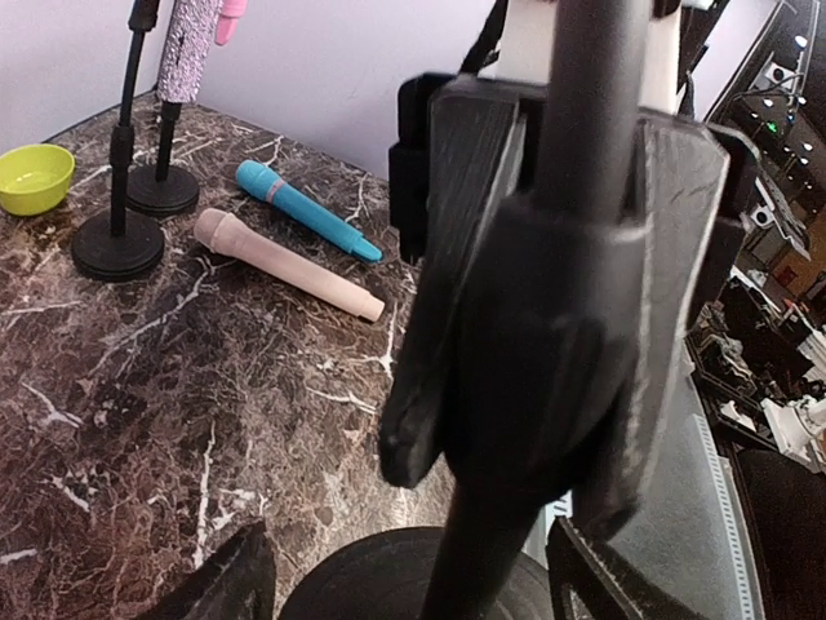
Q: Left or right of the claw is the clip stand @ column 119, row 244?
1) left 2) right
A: 1
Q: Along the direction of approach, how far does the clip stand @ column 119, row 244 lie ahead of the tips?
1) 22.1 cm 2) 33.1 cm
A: 2
